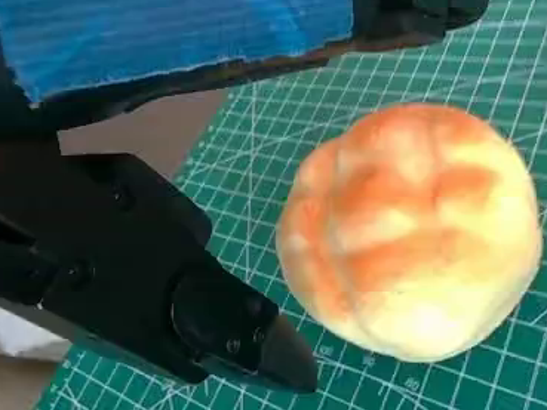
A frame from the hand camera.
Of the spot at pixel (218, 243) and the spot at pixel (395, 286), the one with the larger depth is the spot at pixel (218, 243).
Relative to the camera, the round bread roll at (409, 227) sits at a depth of 14.4 cm.
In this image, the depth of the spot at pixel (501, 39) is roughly 21.8 cm.
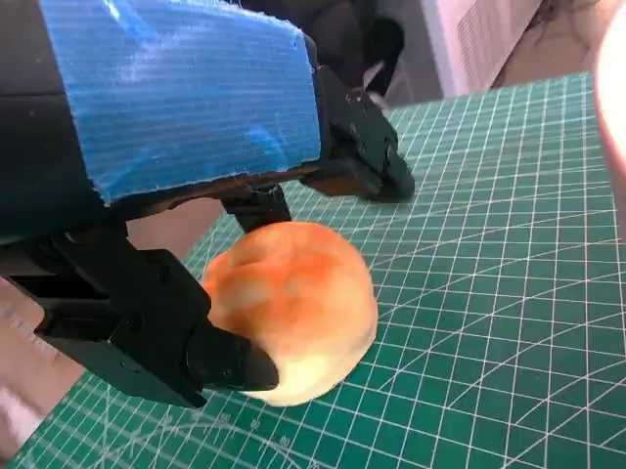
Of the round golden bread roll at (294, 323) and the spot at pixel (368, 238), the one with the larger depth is the spot at pixel (368, 238).
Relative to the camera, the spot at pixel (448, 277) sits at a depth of 16.5 cm.
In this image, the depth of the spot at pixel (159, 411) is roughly 17.3 cm.
